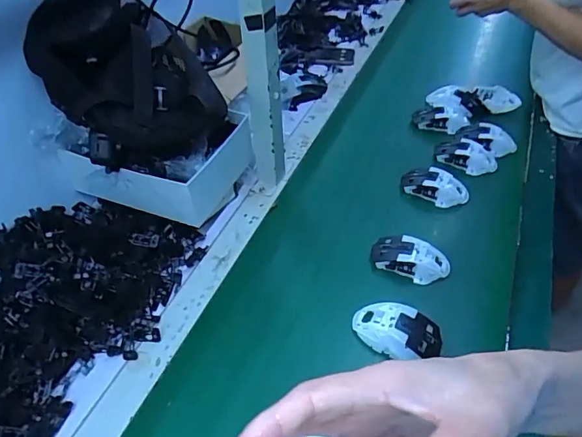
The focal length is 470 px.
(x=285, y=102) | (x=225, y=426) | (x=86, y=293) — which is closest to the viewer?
(x=225, y=426)

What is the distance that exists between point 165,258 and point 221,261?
0.082 meters

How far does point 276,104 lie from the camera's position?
0.725 m

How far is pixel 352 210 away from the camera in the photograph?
2.840 ft

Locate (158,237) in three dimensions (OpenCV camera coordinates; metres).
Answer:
(-0.196, 0.027, 0.706)

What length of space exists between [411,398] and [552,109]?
0.857 metres

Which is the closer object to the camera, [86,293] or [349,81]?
[86,293]

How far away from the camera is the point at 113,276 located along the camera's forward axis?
0.645 m

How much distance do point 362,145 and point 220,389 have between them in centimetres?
57.7

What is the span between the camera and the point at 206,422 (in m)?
0.567

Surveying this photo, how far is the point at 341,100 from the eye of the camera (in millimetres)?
1016

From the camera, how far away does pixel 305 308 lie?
69.5 cm

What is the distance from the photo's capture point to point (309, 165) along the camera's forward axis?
896 mm

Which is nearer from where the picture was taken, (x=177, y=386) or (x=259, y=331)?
(x=177, y=386)

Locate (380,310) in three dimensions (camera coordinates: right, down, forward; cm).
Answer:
(12.0, 12.3, 61.7)

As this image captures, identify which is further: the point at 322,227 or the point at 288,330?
the point at 322,227

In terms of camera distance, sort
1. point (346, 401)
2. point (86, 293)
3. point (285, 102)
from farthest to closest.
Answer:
point (285, 102)
point (86, 293)
point (346, 401)

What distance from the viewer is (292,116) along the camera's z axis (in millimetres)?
1009

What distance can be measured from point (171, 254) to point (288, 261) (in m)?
0.182

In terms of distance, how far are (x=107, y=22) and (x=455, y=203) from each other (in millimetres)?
588

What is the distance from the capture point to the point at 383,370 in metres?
0.210

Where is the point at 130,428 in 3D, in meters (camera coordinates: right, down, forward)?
(-0.185, 0.243, 0.553)

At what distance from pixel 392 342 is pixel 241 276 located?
243 millimetres
